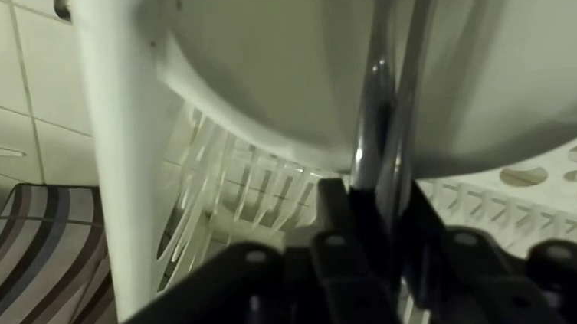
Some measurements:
Which one is deeper in the image, point (366, 262) or point (9, 61)?

point (9, 61)

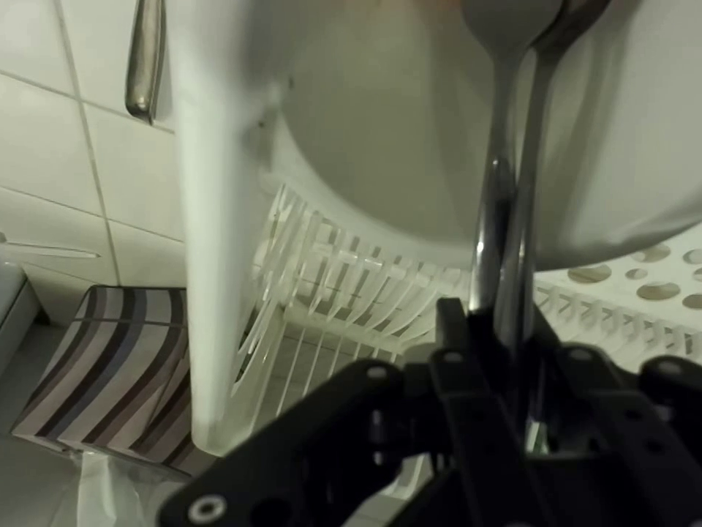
Which one is deeper in the image, point (118, 308) or point (95, 446)?

point (118, 308)

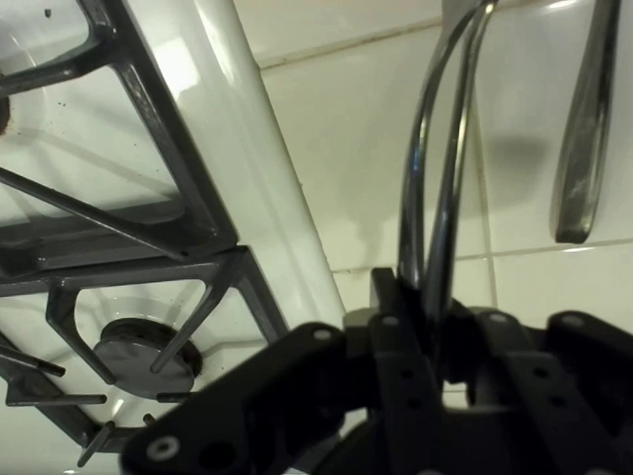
Which one is deeper in the image, point (92, 153) or point (424, 44)?

point (92, 153)

